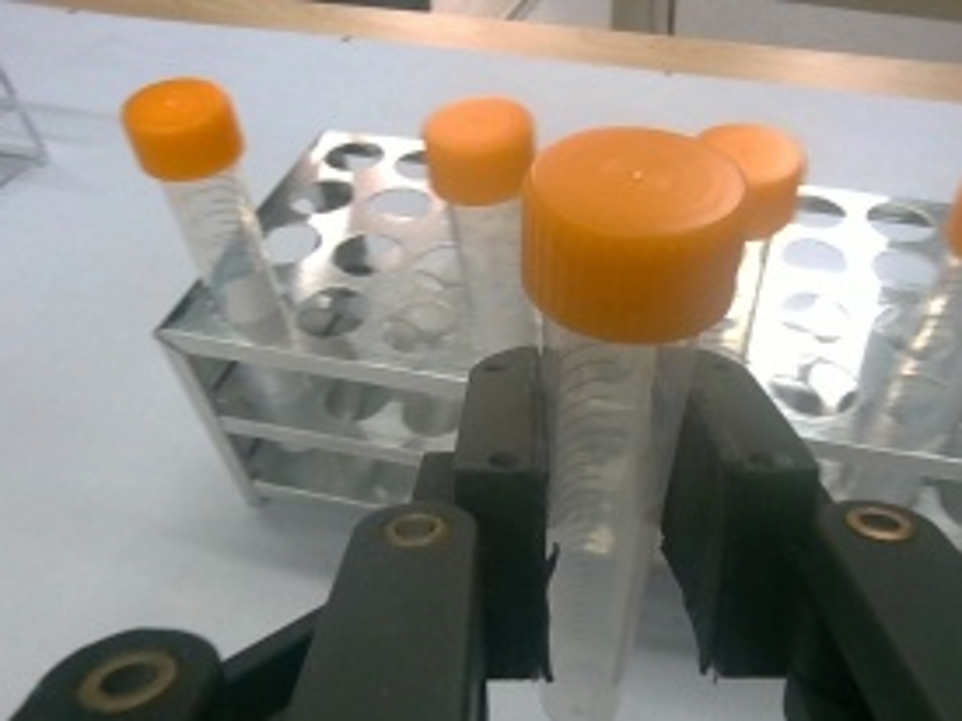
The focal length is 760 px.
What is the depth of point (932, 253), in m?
0.202
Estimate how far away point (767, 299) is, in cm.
19.0
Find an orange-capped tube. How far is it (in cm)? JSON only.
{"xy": [634, 194], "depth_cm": 6.2}
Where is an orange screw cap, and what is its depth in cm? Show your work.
Pixel: (767, 155)
Opposite edges: (743, 124), (789, 223)
Apparent span = √((789 - 743)² + (223 - 124)²) = 109 px
True span ≈ 1.9 cm
Distance from the camera = focal length × true span / apparent span = 760 × 1.9 / 109 = 13.2 cm
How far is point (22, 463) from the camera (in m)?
0.252
